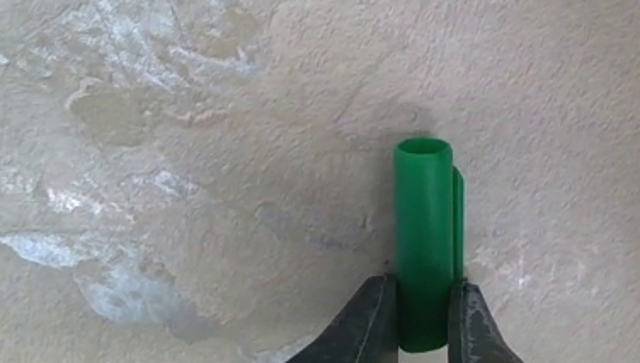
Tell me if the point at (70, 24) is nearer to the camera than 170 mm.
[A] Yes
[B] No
A
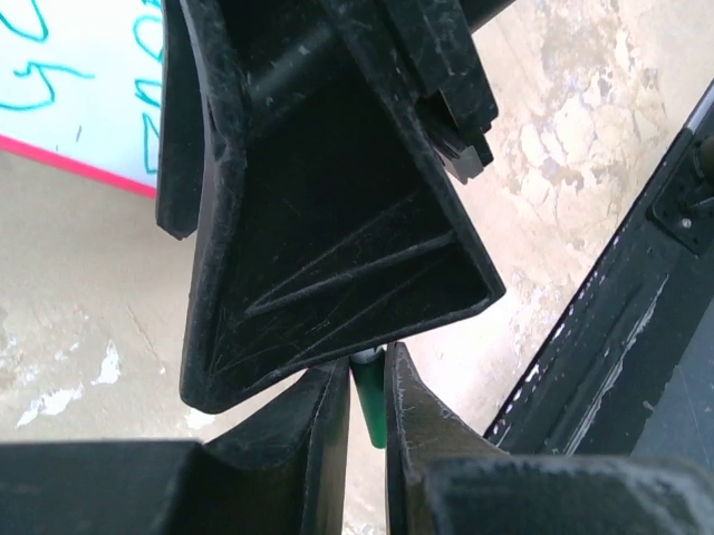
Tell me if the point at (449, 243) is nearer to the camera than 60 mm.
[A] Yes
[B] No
B
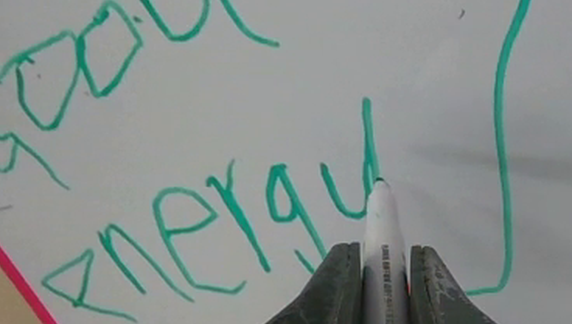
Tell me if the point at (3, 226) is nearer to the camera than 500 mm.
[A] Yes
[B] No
A
